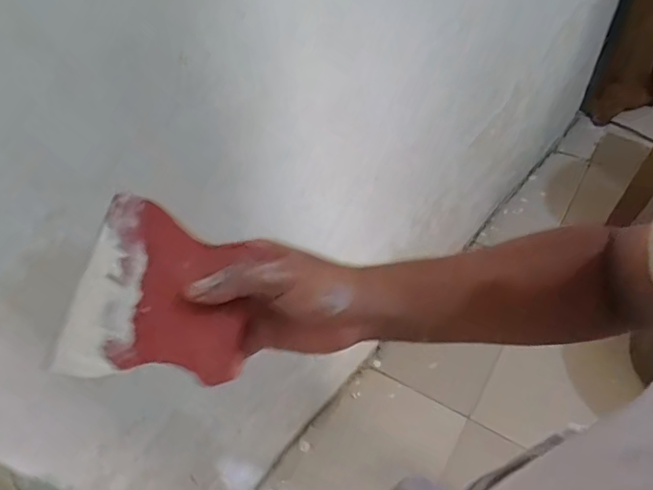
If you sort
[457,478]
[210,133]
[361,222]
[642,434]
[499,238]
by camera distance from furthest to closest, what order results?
[499,238]
[457,478]
[361,222]
[210,133]
[642,434]

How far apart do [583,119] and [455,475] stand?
158.8 cm

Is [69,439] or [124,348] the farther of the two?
[69,439]

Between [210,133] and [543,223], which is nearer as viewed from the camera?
[210,133]

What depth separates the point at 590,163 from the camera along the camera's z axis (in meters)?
2.182

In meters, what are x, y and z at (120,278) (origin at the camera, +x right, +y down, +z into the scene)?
(-0.133, 0.022, 0.333)

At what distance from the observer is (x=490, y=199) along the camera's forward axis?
6.302 feet

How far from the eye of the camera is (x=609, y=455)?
0.919ft

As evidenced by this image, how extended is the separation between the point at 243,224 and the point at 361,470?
38.73 inches

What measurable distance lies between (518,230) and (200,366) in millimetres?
1842

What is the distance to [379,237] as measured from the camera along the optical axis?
1.379 meters

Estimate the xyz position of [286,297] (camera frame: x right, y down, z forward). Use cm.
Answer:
(-2.5, 3.3, 33.1)

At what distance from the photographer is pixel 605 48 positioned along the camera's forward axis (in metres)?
2.203

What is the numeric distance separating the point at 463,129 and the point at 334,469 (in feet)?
3.490

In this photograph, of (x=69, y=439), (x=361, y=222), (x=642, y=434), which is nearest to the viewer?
(x=642, y=434)

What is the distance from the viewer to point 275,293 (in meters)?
0.329

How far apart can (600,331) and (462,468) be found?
121.5cm

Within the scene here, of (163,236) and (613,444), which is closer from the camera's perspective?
(613,444)

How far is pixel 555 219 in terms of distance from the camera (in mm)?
2065

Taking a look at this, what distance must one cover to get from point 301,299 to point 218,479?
1096mm

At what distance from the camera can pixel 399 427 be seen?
1.501m

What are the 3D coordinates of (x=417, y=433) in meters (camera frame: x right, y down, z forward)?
(0.263, 0.543, 1.495)

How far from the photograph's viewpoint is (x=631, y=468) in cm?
25.9
